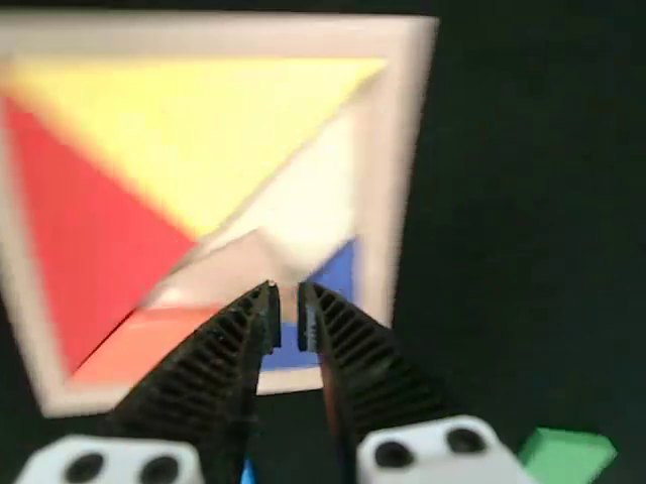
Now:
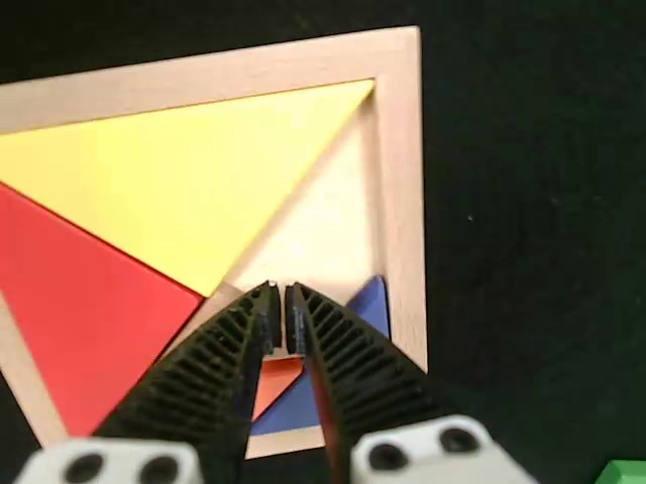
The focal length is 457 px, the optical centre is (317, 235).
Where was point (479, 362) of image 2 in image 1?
[434, 327]
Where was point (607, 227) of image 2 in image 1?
[555, 220]
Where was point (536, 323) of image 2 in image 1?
[486, 298]
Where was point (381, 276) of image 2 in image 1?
[359, 237]
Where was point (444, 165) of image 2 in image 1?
[424, 147]
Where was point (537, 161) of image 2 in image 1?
[503, 154]
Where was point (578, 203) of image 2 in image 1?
[534, 195]
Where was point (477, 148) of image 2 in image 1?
[454, 136]
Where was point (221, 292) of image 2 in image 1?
[218, 234]
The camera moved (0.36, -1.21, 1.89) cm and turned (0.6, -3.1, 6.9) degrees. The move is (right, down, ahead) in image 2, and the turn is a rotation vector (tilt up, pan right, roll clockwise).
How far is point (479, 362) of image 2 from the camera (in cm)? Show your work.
In image 1: (434, 327)
Lens distortion: small
With the camera's turn undone = (434, 327) rotated by (-0.6, 3.1, -6.9) degrees = (472, 317)
Disparity in y = 317 − 362 = -45 px
Pixels from centre = 317 − 235 = 82 px
Depth = (focal length × move down − pixels from centre × move ahead) ÷ disparity = (457 × (-1.21) − 82 × 1.89) ÷ (-45) = (-552.97 − 154.98) ÷ (-45) = -707.95 ÷ (-45) = 15.7 cm
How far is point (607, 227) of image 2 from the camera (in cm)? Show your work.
In image 1: (555, 220)
Lens distortion: small
With the camera's turn undone = (555, 220) rotated by (-0.6, 3.1, -6.9) degrees = (584, 194)
Disparity in y = 194 − 227 = -33 px
Pixels from centre = 194 − 235 = -41 px
Depth = (focal length × move down − pixels from centre × move ahead) ÷ disparity = (457 × (-1.21) − (-41) × 1.89) ÷ (-33) = (-552.97 − (-77.49)) ÷ (-33) = -475.48 ÷ (-33) = 14.4 cm
